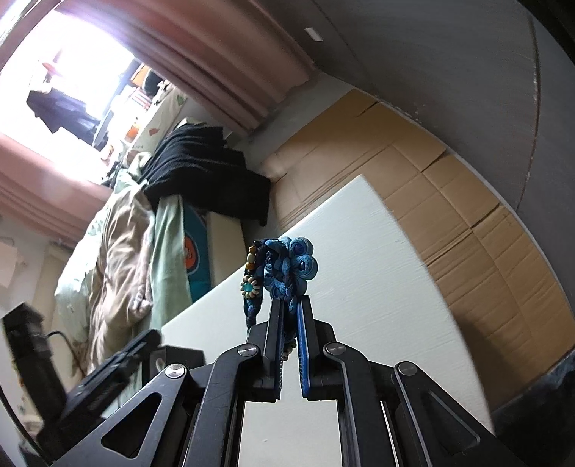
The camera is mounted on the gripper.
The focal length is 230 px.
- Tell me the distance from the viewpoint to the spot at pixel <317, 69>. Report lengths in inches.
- about 49.6in
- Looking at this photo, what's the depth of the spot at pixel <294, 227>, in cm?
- about 26.1cm
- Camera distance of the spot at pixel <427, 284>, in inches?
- about 5.7in
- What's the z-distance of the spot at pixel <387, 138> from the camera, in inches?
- about 30.5in
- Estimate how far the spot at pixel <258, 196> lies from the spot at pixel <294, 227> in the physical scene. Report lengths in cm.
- about 80.4cm
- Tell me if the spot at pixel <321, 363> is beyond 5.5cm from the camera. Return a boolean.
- true
